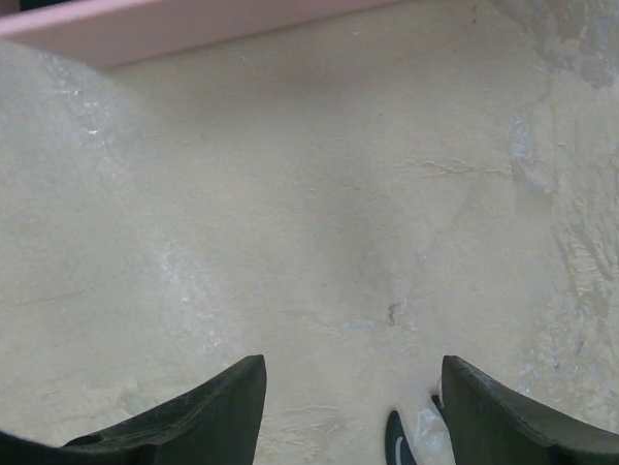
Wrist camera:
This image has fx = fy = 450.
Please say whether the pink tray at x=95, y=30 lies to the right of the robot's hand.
No

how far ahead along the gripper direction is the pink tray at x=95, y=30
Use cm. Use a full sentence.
The pink tray at x=95, y=30 lies ahead of the gripper tips, along the gripper axis, by 8.0cm.

